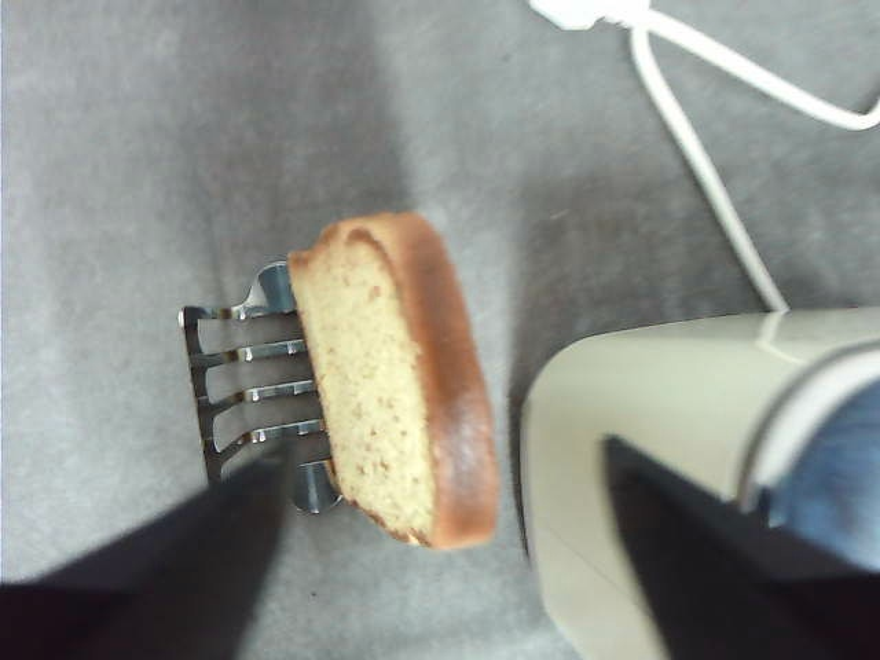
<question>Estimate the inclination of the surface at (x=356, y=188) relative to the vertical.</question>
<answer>90°</answer>
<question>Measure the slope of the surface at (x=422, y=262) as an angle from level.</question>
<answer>23°</answer>
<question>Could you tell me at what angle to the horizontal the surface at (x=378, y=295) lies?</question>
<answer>78°</answer>
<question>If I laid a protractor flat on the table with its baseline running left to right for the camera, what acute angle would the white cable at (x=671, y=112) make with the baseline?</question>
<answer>59°</answer>
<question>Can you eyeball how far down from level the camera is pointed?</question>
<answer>79°</answer>
